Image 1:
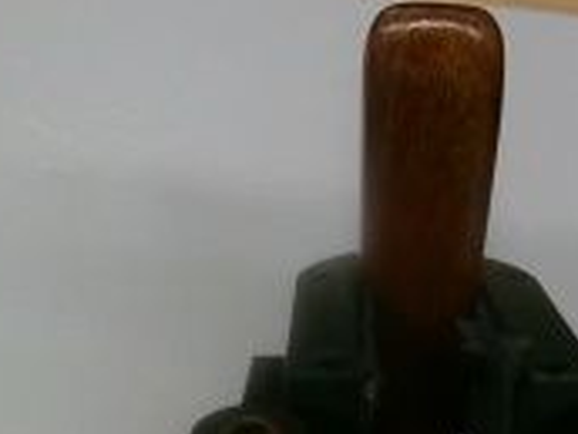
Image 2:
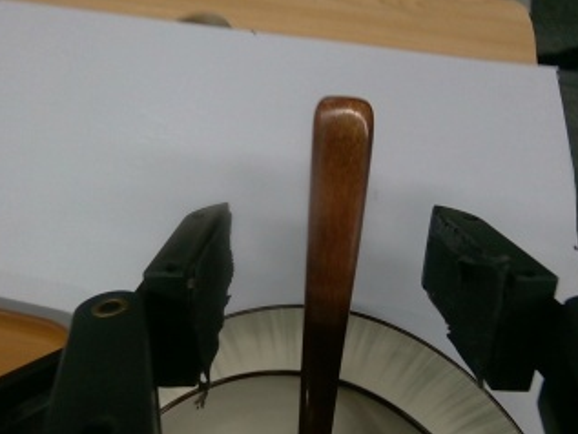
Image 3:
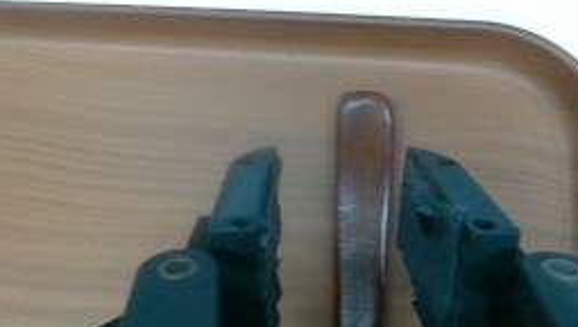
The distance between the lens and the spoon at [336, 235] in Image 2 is 7 cm.
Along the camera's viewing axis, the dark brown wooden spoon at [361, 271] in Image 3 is 12 cm out.
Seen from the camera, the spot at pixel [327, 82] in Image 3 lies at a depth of 15 cm.
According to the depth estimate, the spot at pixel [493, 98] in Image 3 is 14 cm from the camera.
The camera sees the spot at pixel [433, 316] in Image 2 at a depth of 19 cm.
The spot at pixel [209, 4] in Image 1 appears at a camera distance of 29 cm.
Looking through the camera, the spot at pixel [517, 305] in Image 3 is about 7 cm away.
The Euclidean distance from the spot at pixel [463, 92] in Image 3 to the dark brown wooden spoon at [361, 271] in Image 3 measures 6 cm.
